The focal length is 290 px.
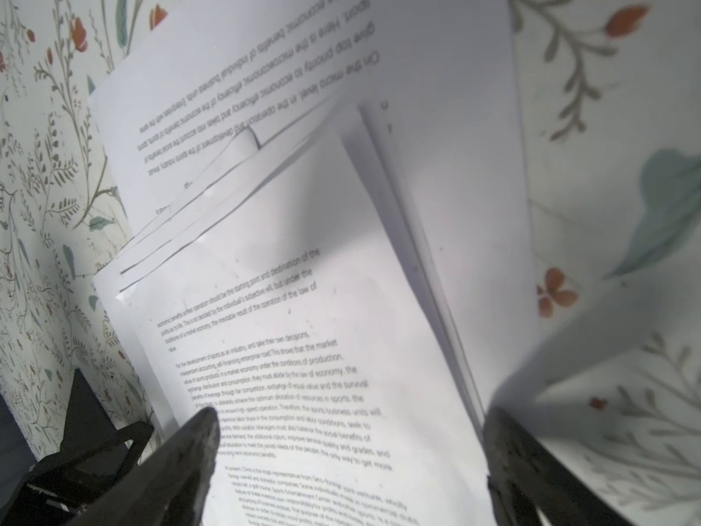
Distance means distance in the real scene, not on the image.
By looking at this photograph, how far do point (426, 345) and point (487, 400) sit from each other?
0.081ft

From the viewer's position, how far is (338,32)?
0.09 meters

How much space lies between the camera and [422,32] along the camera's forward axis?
77 millimetres

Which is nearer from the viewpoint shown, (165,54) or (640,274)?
(640,274)

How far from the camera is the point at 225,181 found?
128mm

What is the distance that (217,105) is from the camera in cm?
12.1

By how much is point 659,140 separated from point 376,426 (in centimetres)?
11.9

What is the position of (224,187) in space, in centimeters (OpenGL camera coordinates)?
(-5.5, 3.1, -12.9)

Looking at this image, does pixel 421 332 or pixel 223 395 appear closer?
pixel 421 332

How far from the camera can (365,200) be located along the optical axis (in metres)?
0.10

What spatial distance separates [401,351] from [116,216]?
0.20 metres

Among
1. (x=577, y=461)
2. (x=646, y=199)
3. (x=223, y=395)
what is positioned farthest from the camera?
(x=223, y=395)

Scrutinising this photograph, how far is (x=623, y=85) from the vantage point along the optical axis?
6.2 cm

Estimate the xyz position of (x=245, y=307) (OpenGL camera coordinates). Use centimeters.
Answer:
(-5.1, -2.0, -14.5)

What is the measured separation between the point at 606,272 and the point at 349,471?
0.13 m

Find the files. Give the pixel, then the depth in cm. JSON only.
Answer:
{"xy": [311, 319], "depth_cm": 12.3}

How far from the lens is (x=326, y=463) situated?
0.474 feet

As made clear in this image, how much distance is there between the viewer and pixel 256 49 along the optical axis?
0.10 meters
